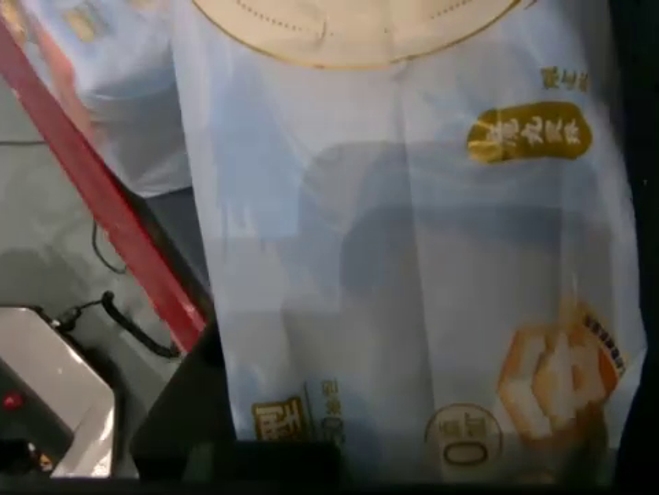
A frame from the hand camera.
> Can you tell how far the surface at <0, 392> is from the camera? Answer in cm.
83.6 cm
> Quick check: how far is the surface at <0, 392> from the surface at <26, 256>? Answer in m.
0.400 m
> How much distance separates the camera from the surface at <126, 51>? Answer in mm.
178 mm
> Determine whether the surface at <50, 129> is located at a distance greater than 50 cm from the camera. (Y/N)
N
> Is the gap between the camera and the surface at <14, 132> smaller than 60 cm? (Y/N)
N
